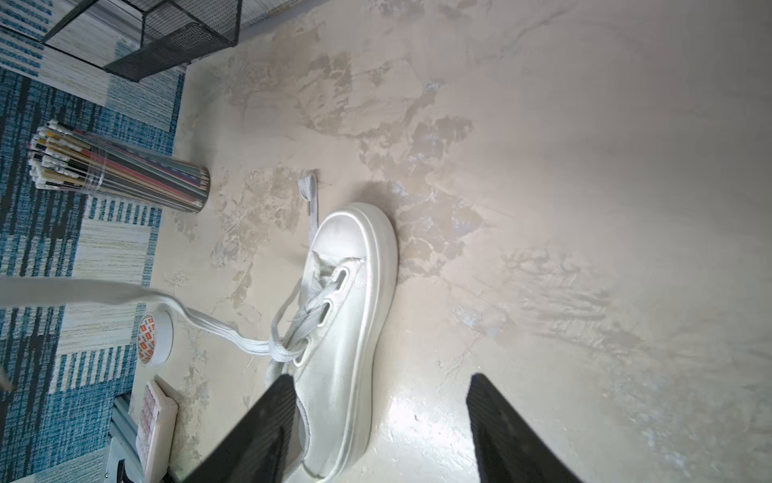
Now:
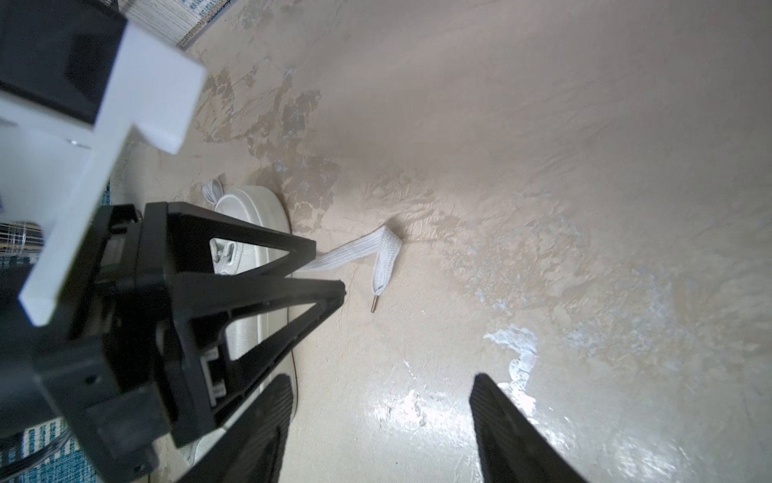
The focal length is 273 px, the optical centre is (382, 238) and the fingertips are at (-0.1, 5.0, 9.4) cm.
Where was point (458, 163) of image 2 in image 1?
[657, 276]
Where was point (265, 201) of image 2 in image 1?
[383, 229]
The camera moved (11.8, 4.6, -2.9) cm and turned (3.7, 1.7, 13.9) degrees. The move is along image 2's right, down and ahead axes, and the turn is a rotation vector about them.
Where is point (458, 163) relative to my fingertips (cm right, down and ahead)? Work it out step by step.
Match in image 1: (657, 276)
Lens distortion: small
Without the rotation = (657, 276) rotated by (-3.7, -1.7, -13.9) degrees = (645, 228)
Disparity in x = 645 − 458 = 187 px
Pixels from centre = 645 − 382 = 263 px
Depth = (focal length × move right − pixels from centre × move ahead) ÷ disparity = (273 × 11.8 − 263 × (-2.9)) ÷ 187 = (3221.4 − (-762.7)) ÷ 187 = 3984.1 ÷ 187 = 21.3 cm
Right of the camera ≈ 6.0 cm
Down from the camera ≈ -5.5 cm
Offset = (right, down, depth) − fingertips = (6.0, -5.5, 21.3) − (-0.1, 5.0, 9.4) = (6.1, -10.5, 11.9) cm
Is that point where the fingertips would close? no
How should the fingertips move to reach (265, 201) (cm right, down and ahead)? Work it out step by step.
Match in image 1: (383, 229)
Lens distortion: small
Without the rotation = (383, 229) rotated by (-3.7, -1.7, -13.9) degrees = (375, 247)
Disparity in x = 375 − 265 = 110 px
Pixels from centre = 375 − 382 = -7 px
Depth = (focal length × move right − pixels from centre × move ahead) ÷ disparity = (273 × 11.8 − (-7) × (-2.9)) ÷ 110 = (3221.4 − 20.3) ÷ 110 = 3201.1 ÷ 110 = 29.1 cm
Right of the camera ≈ -12.4 cm
Down from the camera ≈ -3.7 cm
Offset = (right, down, depth) − fingertips = (-12.4, -3.7, 29.1) − (-0.1, 5.0, 9.4) = (-12.3, -8.7, 19.7) cm
Is that point where the fingertips would close? no
